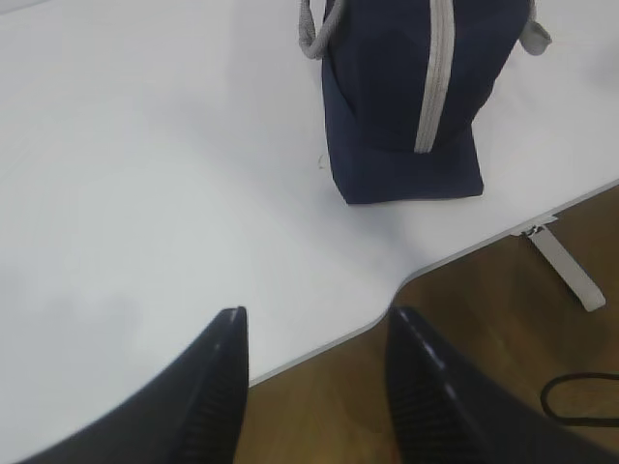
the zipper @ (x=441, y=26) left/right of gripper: Right
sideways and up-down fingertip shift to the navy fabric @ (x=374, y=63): 44 millimeters right, 52 millimeters up
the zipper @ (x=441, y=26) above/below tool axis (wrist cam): 76 millimeters up
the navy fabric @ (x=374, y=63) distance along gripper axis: 268 millimeters
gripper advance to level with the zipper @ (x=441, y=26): 257 millimeters
